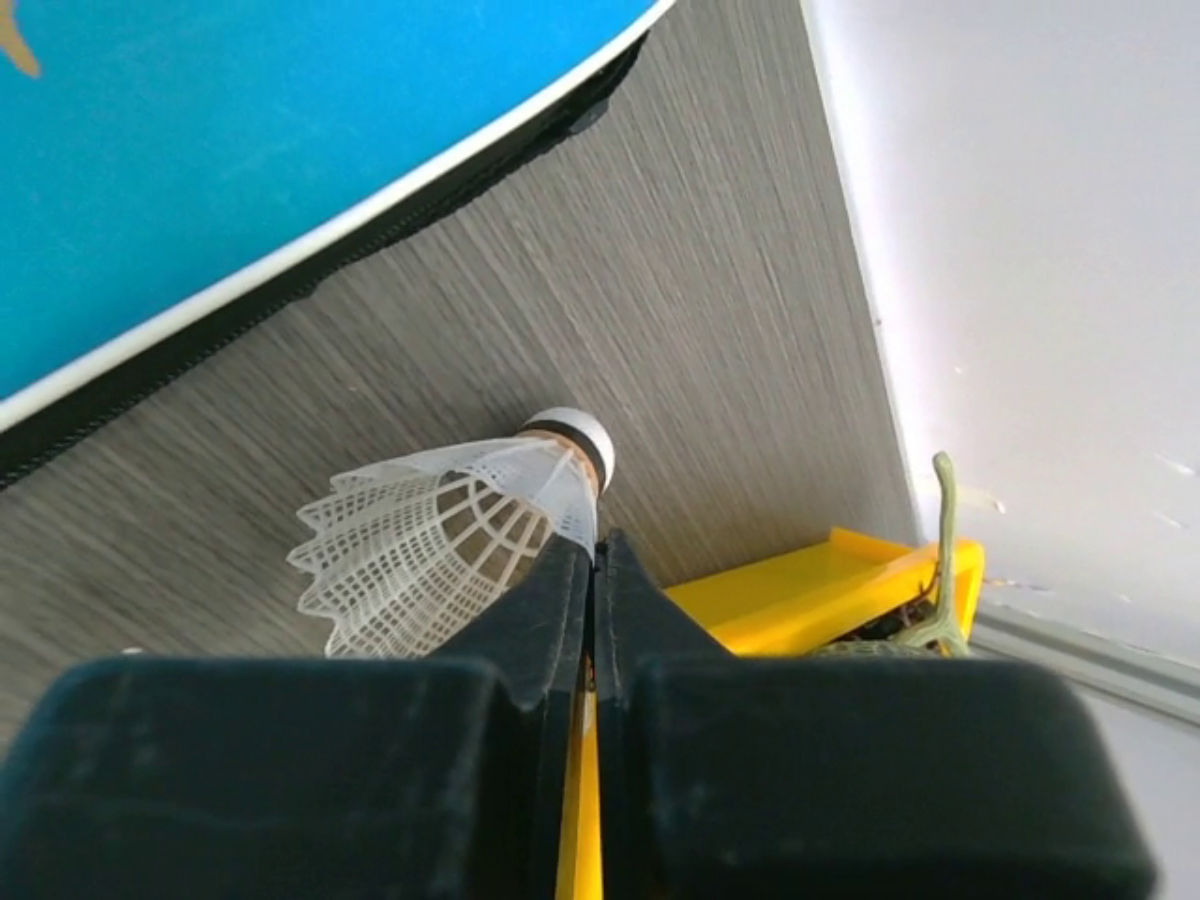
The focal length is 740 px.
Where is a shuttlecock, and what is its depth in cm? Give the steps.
Pixel: (432, 533)
Opposite edges: (311, 586), (598, 496)
Apparent size = sqrt((598 - 311)^2 + (586 - 496)^2) = 301 px
Real size ≈ 6.3 cm
Distance from the camera = focal length * real size / apparent size = 740 * 6.3 / 301 = 15.5 cm
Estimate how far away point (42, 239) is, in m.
0.10
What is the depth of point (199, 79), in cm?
10.8
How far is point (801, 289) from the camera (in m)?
0.28
